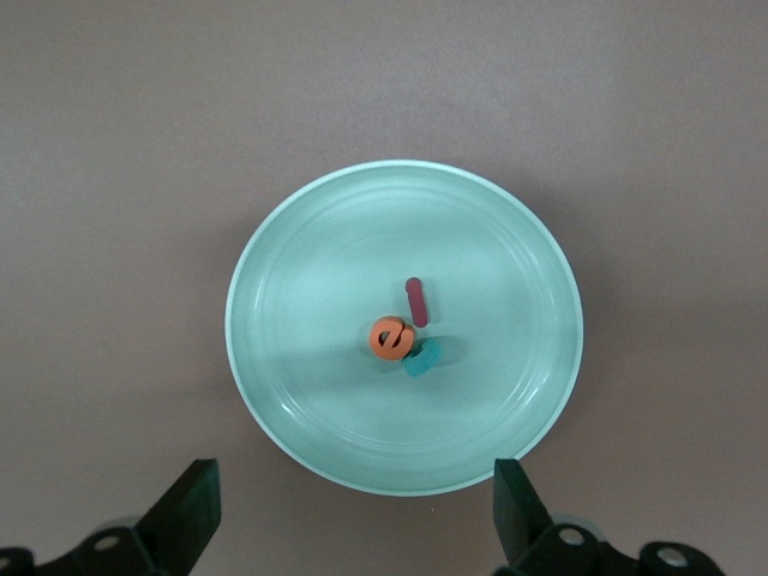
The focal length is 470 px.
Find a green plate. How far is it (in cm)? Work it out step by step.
Position in the image: (277, 265)
Opposite edges: (226, 328), (582, 328)
Apparent size = 582 - 226 = 356 px
True size ≈ 19.5 cm
Depth = focal length · true size / apparent size = 470 · 19.5 / 356 = 25.7 cm
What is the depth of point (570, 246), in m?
0.263
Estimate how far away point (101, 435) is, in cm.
31.5
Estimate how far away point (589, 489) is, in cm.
30.3
